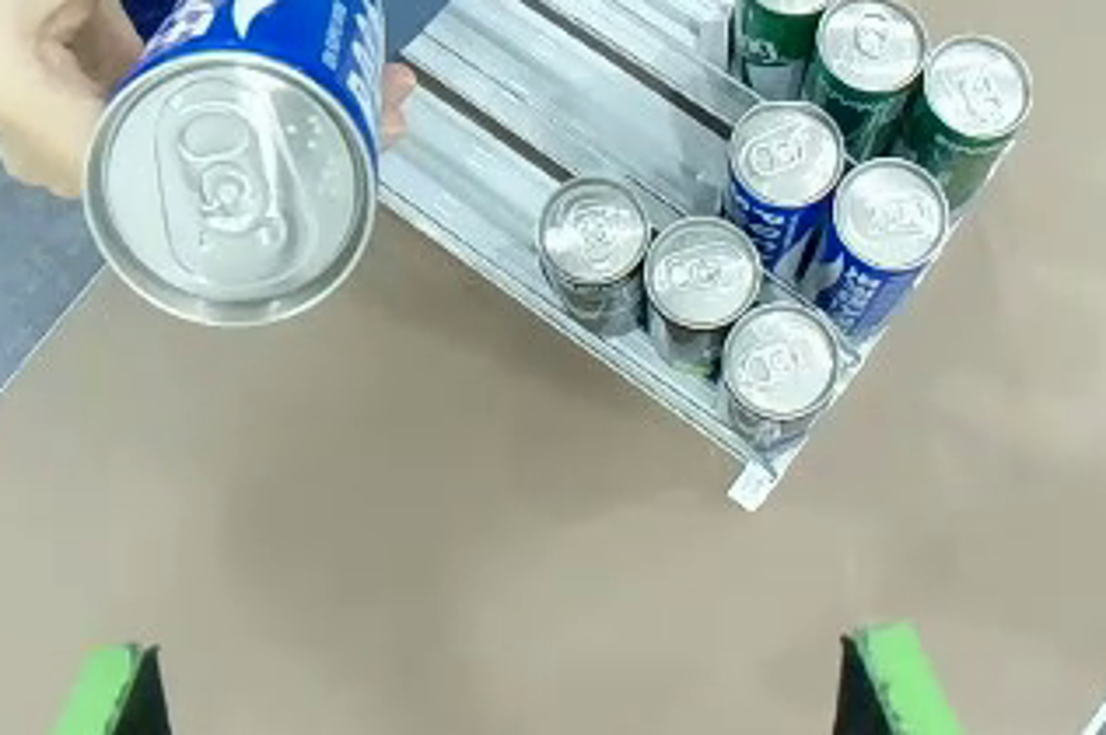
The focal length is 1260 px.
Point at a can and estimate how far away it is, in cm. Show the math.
Position in the image: (232, 162)
Edge pixels: (106, 113), (375, 126)
Apparent size = √((375 − 106)² + (126 − 113)²) = 269 px
True size ≈ 4.8 cm
Depth = focal length × true size / apparent size = 1260 × 4.8 / 269 = 22.5 cm
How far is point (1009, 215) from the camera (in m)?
0.668
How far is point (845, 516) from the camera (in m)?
0.637
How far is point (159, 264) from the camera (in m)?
0.223
